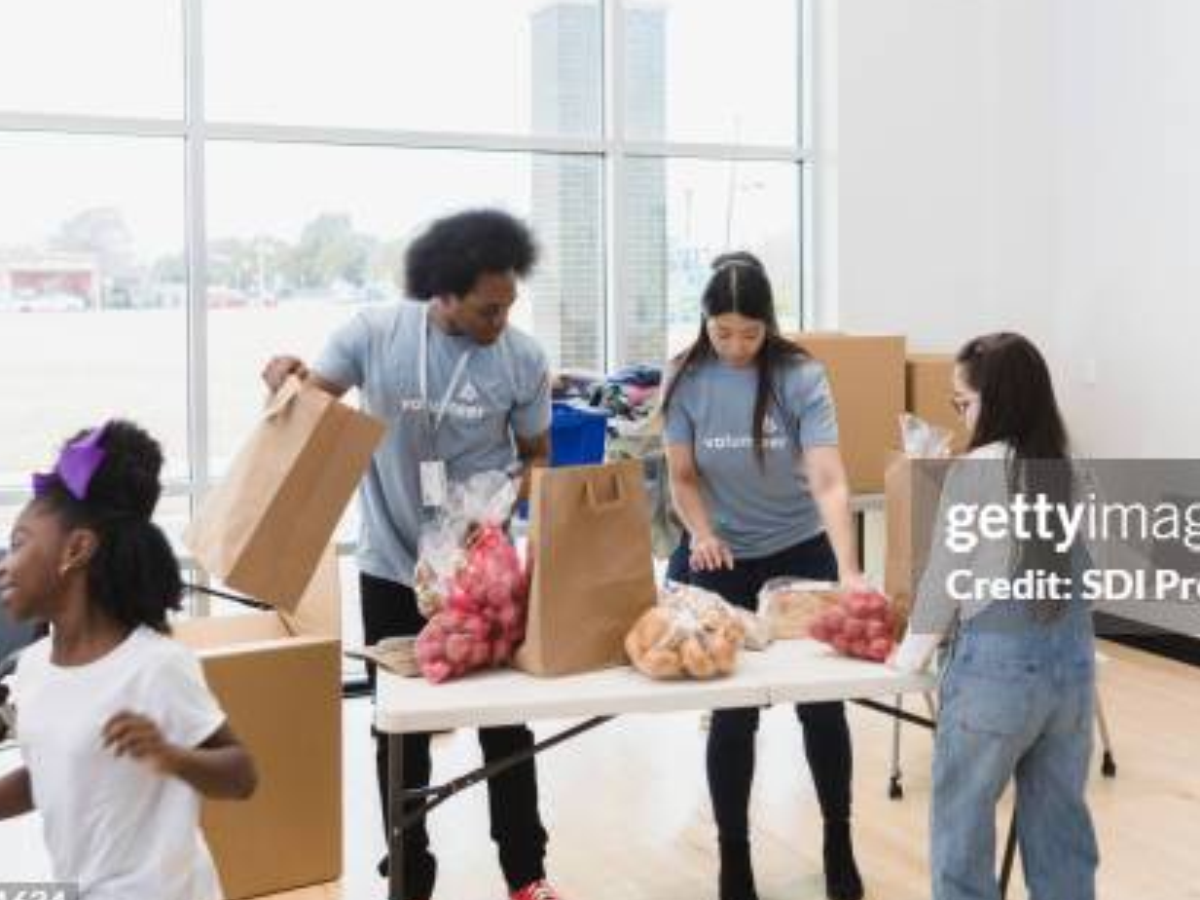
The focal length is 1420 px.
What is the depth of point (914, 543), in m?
2.68
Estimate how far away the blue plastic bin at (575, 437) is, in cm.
492.6
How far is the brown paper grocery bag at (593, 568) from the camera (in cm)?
256.4
